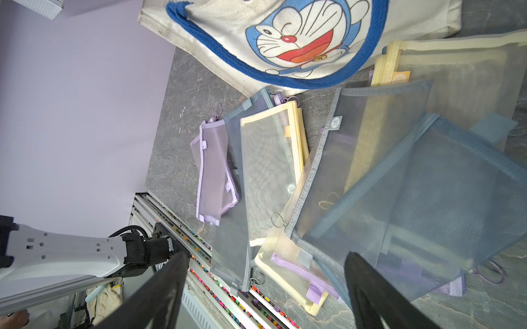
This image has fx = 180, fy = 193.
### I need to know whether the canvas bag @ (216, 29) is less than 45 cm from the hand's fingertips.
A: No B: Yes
B

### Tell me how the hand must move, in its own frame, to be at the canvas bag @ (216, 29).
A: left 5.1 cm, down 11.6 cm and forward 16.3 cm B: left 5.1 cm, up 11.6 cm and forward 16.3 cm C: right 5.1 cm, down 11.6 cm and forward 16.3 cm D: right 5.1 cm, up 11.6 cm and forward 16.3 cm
B

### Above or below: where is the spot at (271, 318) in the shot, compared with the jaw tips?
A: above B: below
B

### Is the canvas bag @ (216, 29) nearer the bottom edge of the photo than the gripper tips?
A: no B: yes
A

